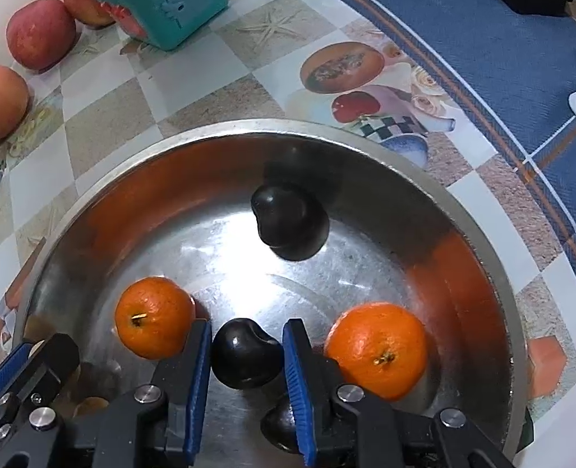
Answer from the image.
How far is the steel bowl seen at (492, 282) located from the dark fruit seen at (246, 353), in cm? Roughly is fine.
9 cm
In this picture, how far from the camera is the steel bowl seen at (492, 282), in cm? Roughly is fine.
11 cm
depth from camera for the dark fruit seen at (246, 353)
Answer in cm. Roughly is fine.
11 cm
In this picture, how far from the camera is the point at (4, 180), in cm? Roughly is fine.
21 cm
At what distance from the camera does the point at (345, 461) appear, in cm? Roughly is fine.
7 cm
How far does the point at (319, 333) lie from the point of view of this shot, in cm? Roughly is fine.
15 cm
